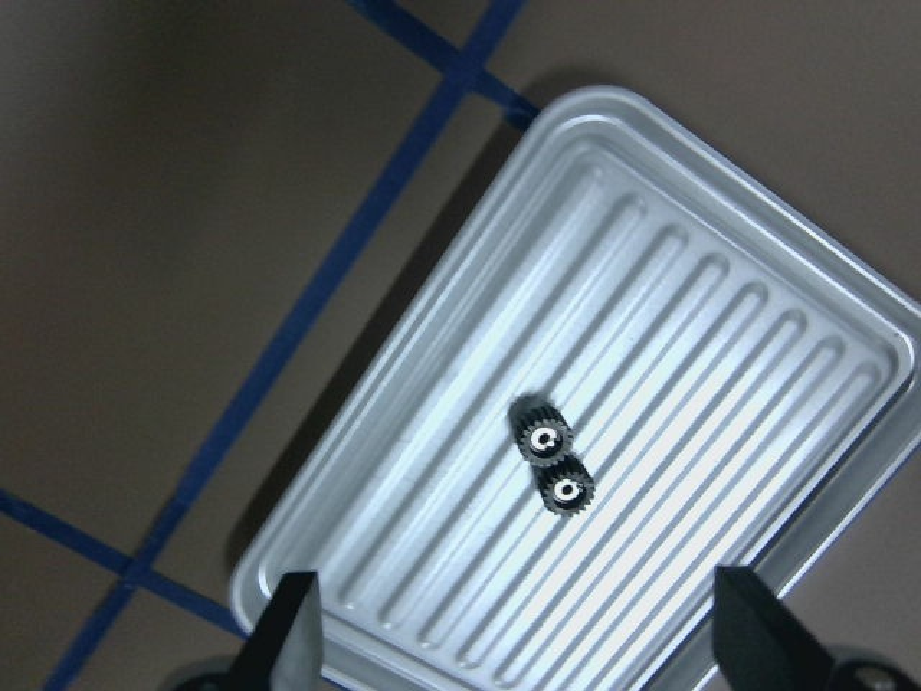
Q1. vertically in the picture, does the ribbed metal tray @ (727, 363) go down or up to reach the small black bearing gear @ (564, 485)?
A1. down

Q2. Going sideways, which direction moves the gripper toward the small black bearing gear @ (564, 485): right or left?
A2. right

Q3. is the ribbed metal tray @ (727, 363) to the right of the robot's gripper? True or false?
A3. true

